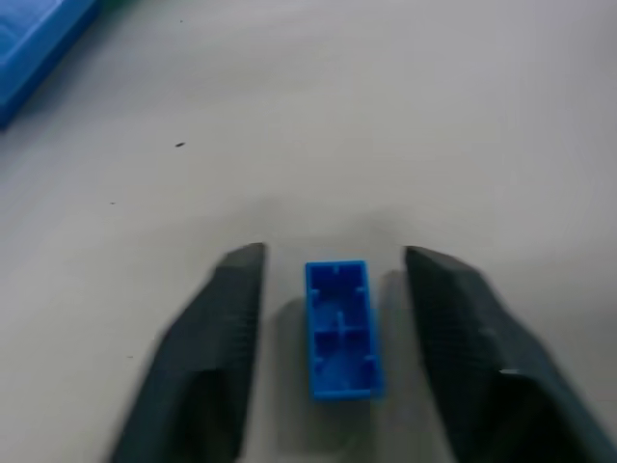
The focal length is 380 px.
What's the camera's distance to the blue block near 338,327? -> About 3.7 in.
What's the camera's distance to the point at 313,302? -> About 3.9 in.
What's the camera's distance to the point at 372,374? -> About 3.4 in.
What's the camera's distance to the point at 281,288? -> About 4.4 in.
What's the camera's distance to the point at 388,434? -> About 3.5 in.
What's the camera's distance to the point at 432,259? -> About 3.6 in.
